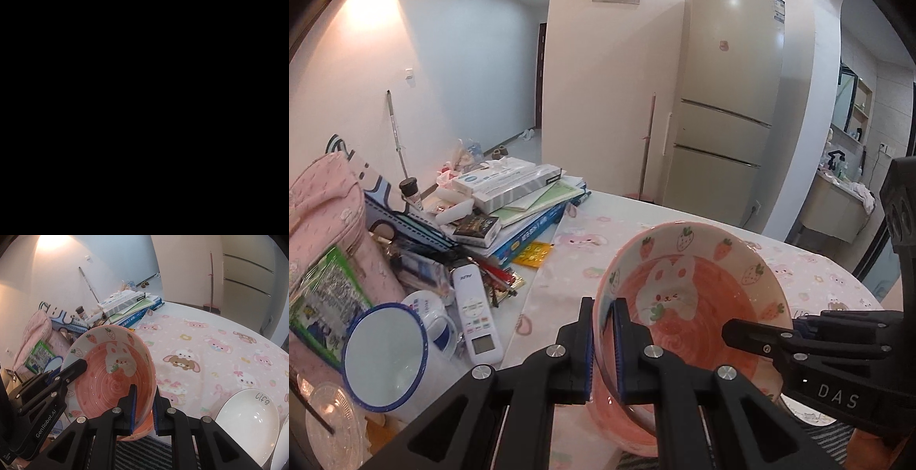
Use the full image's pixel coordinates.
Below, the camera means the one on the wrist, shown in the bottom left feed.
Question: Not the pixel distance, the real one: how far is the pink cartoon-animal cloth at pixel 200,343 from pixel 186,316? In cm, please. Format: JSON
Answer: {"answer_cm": 14.2}

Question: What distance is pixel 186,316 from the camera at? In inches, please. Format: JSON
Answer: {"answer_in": 15.8}

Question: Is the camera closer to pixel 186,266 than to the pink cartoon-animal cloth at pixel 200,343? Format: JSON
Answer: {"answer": false}

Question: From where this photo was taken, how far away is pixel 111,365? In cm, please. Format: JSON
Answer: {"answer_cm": 15.6}

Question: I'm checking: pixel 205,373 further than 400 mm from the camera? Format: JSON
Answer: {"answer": false}

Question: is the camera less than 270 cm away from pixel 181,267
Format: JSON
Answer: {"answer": true}

